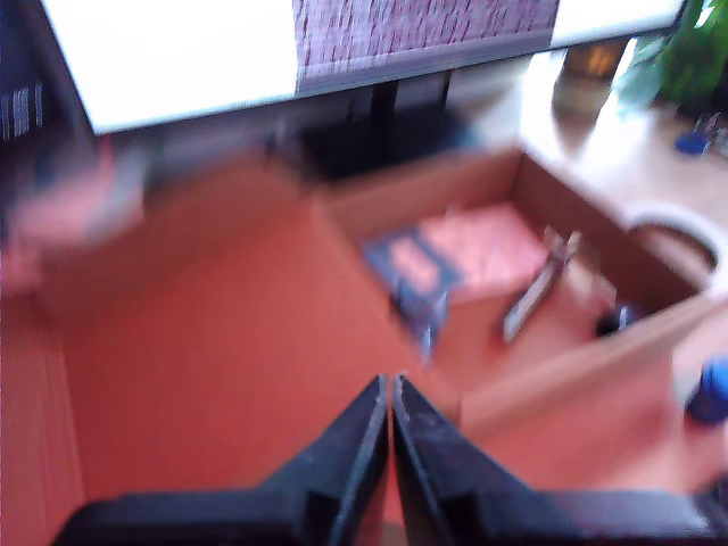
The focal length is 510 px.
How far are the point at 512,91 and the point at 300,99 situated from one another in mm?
378

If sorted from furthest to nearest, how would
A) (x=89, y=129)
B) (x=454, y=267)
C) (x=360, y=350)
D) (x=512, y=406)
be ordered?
1. (x=454, y=267)
2. (x=89, y=129)
3. (x=360, y=350)
4. (x=512, y=406)

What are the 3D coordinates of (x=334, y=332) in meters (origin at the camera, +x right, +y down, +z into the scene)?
(-0.026, 0.031, 0.318)

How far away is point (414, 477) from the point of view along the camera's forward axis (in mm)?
92

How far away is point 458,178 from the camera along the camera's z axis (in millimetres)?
422

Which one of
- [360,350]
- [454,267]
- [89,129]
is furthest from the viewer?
[454,267]

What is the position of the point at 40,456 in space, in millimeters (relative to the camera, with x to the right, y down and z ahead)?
(-191, 99, 294)

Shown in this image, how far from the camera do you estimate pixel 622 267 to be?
393 mm

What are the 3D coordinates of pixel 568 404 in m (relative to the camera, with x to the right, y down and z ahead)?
(0.127, 0.081, 0.343)

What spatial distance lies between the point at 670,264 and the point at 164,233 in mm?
339

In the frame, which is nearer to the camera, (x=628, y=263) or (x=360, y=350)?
(x=360, y=350)

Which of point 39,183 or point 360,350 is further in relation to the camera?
point 39,183

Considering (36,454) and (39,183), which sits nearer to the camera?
(36,454)

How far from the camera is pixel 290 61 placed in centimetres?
36.4

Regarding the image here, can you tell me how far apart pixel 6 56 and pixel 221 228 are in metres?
0.153

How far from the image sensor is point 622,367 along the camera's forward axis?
0.330 m

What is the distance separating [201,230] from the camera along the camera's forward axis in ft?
1.117

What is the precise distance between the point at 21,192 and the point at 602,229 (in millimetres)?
457

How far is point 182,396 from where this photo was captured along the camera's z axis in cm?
32.1

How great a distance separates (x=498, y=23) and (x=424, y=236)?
0.180 metres

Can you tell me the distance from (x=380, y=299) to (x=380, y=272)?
0.108m

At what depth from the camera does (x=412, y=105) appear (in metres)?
0.609

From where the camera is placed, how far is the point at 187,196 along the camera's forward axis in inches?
12.70
